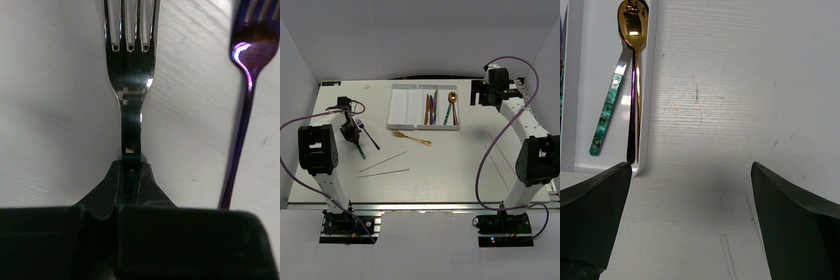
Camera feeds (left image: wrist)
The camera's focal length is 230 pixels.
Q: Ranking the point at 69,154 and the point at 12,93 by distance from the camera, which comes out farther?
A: The point at 69,154.
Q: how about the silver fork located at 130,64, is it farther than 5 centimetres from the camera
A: Yes.
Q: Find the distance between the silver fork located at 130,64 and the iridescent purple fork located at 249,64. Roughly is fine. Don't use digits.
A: Six centimetres.
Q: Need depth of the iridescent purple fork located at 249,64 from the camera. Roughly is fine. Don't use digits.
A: Eleven centimetres.
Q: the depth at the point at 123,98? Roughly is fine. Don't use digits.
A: Twelve centimetres.
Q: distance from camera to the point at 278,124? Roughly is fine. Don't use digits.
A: Fourteen centimetres.
